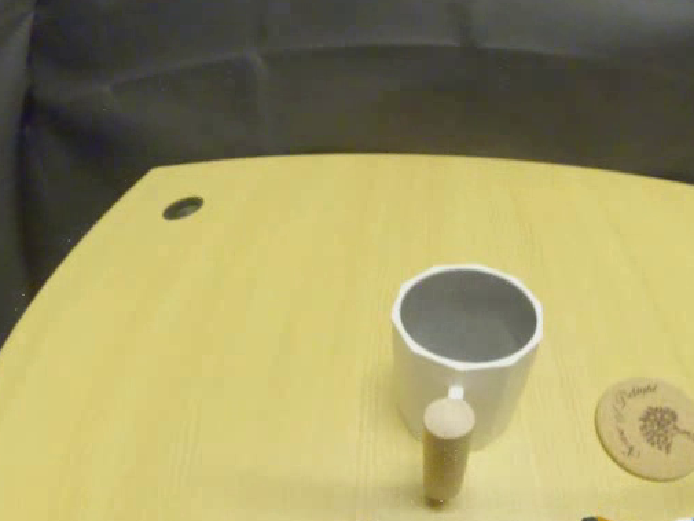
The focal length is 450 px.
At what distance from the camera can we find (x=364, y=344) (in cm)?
36.7

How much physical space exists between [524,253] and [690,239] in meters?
0.260

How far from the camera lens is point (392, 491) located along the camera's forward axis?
252 millimetres

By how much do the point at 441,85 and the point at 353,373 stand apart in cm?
46.7

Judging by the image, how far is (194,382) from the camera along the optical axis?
1.149ft

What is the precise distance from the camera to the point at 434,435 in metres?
0.176

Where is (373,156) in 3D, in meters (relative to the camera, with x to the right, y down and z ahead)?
(0.034, -0.188, 0.683)

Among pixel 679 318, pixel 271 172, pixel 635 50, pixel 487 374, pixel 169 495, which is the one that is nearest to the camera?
pixel 487 374

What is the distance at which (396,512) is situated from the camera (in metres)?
0.239

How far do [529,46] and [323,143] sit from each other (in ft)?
1.129

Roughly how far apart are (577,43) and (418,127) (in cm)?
27.1

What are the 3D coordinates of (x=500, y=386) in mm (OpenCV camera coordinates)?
(84, 79, 223)

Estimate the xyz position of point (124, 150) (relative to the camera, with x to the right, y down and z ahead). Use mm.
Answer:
(-442, -252, 754)

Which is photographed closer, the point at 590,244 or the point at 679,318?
the point at 679,318

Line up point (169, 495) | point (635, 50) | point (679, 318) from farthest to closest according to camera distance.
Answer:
point (635, 50) > point (679, 318) > point (169, 495)

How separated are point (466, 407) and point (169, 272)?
0.401 m

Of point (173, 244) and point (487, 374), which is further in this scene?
point (173, 244)

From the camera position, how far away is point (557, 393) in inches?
12.01

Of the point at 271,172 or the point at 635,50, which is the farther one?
the point at 271,172

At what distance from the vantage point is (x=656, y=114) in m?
0.499

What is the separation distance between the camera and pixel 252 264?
0.475 m

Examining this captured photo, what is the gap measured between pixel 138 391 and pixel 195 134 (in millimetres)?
522

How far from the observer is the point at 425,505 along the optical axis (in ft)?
0.789
